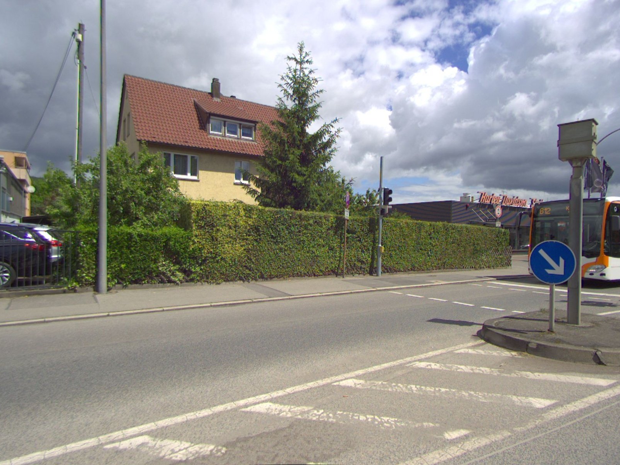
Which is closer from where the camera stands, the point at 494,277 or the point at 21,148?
the point at 494,277

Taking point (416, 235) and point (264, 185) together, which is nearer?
point (416, 235)

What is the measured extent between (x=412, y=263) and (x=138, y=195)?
10721mm

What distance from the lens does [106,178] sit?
9590mm

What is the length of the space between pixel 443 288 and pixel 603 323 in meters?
5.36

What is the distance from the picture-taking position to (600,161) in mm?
31922

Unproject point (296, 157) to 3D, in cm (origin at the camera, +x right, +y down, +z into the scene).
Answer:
(-60, -310, 1655)

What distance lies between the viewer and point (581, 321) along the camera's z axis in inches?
243

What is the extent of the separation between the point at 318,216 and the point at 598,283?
997 cm

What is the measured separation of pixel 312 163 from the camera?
15969 mm

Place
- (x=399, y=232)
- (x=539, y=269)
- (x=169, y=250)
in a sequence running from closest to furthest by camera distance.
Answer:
(x=539, y=269), (x=169, y=250), (x=399, y=232)

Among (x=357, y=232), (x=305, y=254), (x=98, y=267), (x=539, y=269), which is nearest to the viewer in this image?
(x=539, y=269)

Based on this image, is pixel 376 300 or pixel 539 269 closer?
pixel 539 269

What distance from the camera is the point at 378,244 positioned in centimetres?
1397

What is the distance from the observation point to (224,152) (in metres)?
24.2

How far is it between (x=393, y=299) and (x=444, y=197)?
2423 centimetres

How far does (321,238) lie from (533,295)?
626 cm

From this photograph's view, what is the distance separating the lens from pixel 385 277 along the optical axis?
12.8 meters

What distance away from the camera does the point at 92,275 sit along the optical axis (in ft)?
28.9

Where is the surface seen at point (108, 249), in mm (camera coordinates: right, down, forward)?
(-4812, 388, 8960)

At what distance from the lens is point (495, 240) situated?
63.3 ft

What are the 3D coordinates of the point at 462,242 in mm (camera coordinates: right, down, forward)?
(6950, 428, 17605)

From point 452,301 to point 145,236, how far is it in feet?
24.9
